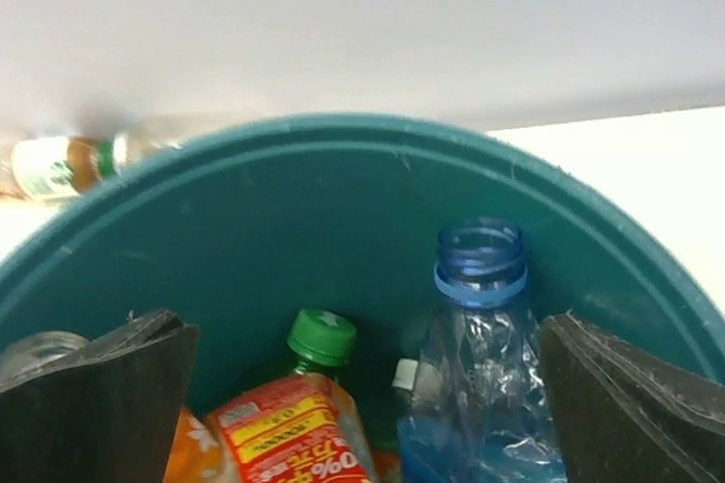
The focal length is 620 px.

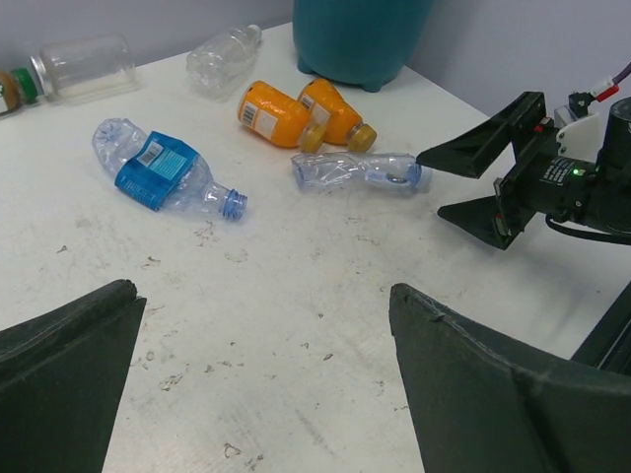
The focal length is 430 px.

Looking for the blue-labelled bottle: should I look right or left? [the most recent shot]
left
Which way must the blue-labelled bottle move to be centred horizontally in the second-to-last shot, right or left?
left
